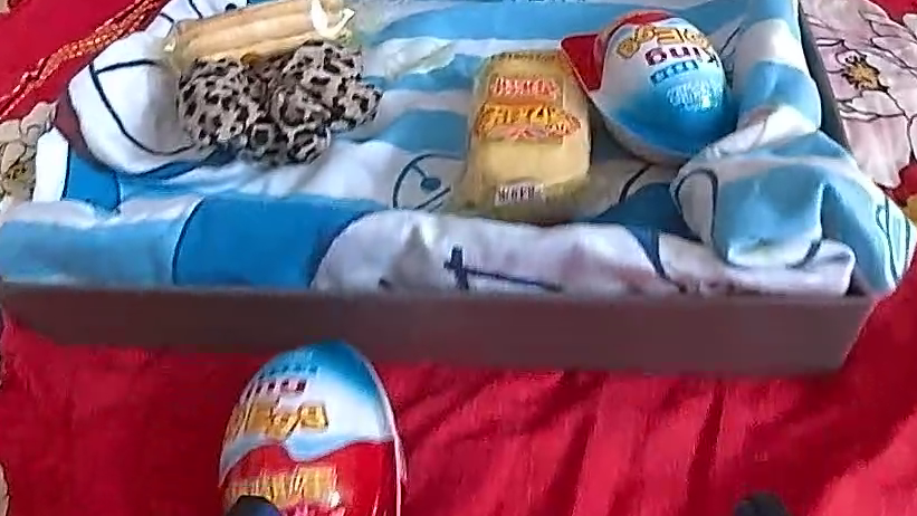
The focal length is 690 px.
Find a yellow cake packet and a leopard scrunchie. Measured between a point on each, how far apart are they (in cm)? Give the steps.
Yellow cake packet: pixel (528, 130), depth ≈ 21.1 cm
Leopard scrunchie: pixel (275, 98), depth ≈ 22.4 cm
Gap across the image ≈ 9.1 cm
Depth gap = 22.4 − 21.1 = 1.3 cm
Distance = √(gap across the image² + depth gap²) = √(9.1² + 1.3²) = 9.2 cm
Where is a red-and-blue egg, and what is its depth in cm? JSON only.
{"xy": [316, 466], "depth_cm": 14.7}
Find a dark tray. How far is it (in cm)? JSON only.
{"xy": [430, 326], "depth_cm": 18.5}
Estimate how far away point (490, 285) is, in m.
0.171
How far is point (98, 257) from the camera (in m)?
0.188
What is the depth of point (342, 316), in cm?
18.7
